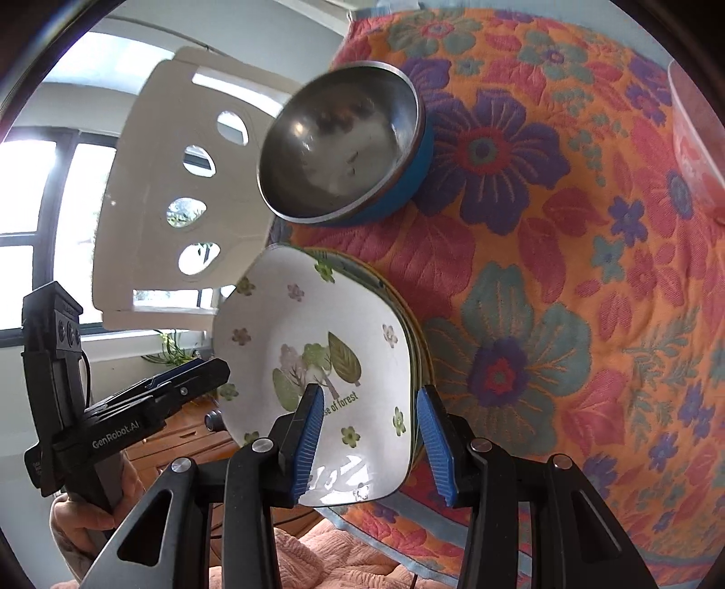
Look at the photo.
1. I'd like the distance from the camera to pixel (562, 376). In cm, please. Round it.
14 centimeters
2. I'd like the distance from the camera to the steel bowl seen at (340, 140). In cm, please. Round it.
16 centimeters
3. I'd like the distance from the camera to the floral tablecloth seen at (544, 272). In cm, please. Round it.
14 centimeters
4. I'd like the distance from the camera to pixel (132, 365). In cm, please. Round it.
146 centimeters
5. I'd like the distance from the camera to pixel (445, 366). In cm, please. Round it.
17 centimeters
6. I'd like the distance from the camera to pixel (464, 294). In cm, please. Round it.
17 centimeters
